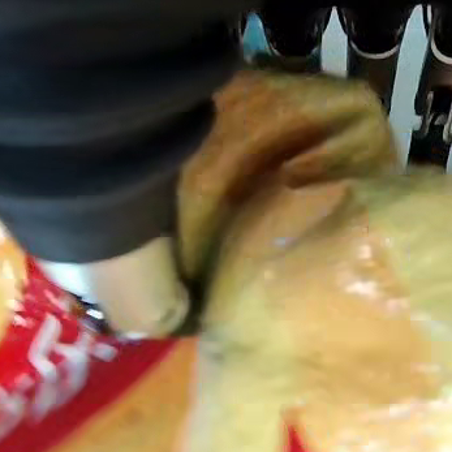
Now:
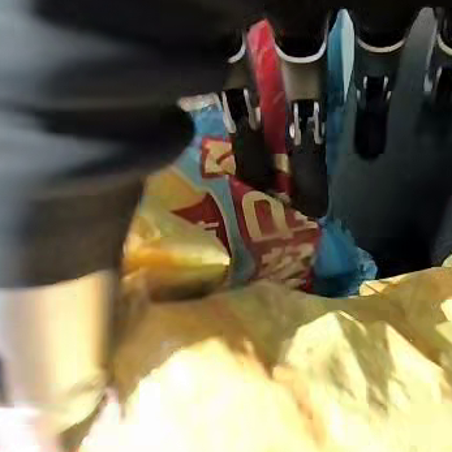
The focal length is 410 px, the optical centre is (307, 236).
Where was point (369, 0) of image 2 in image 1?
on the gripper
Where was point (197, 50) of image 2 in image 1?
on the gripper
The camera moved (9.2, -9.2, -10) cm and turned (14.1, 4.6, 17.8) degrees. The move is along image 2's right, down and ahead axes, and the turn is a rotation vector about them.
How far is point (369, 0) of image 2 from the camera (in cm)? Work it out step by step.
Match in image 1: it moves with the camera, so can't triangulate
Estimated depth ≈ 7.6 cm
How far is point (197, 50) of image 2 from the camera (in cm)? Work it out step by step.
Match in image 1: it moves with the camera, so can't triangulate
Estimated depth ≈ 5.2 cm
